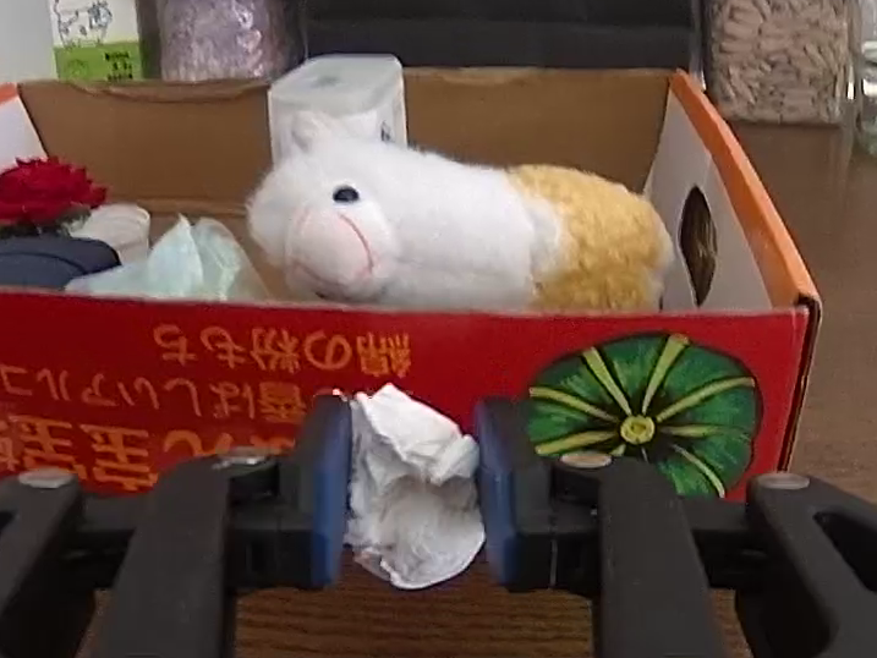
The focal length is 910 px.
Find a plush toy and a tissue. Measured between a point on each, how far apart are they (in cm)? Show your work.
Plush toy: at (360, 221), depth ≈ 23.2 cm
Tissue: at (414, 497), depth ≈ 12.9 cm
Difference across the image ≈ 4.1 cm
Depth difference = 23.2 - 12.9 = 10.3 cm
Total distance = √(difference across the image² + depth difference²) = √(4.1² + 10.3²) = 11.1 cm
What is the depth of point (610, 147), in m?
0.405
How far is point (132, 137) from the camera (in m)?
0.437
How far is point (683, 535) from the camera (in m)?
0.079
